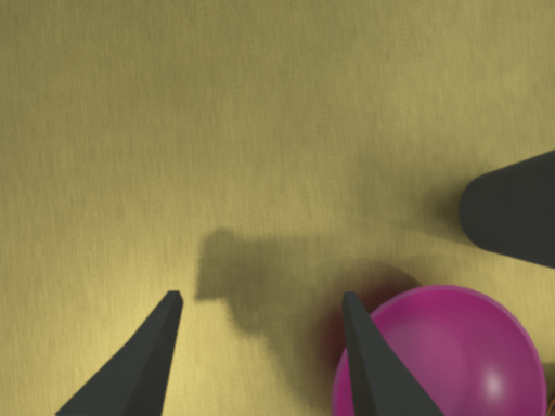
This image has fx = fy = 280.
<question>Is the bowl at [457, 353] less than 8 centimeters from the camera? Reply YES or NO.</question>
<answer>NO</answer>
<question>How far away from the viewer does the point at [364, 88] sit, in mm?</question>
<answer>199 millimeters from the camera.</answer>
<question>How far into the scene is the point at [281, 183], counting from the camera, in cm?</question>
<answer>It's about 19 centimeters away.</answer>
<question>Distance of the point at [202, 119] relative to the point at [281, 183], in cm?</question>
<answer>roughly 7 centimeters</answer>
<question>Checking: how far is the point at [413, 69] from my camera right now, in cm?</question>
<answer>Somewhere near 20 centimeters.</answer>
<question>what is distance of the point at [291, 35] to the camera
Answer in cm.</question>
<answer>About 20 centimeters from the camera.</answer>
